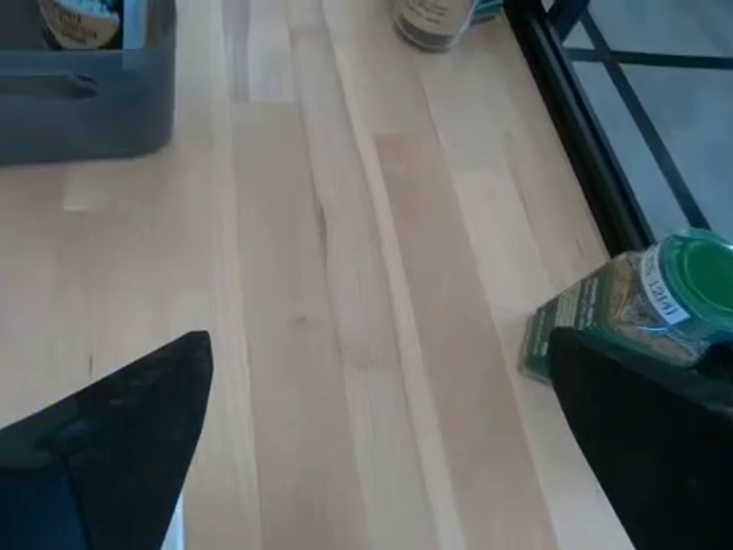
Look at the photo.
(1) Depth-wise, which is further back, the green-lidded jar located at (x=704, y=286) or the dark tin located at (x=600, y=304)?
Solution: The dark tin
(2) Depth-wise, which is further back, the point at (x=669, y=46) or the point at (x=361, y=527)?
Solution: The point at (x=669, y=46)
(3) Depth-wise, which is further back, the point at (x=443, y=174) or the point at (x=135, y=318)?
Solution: The point at (x=443, y=174)
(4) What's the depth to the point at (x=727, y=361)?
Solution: 224 millimeters
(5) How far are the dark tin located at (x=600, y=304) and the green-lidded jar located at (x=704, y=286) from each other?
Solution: 42 millimeters
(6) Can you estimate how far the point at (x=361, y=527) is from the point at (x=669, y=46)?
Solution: 2410 millimeters
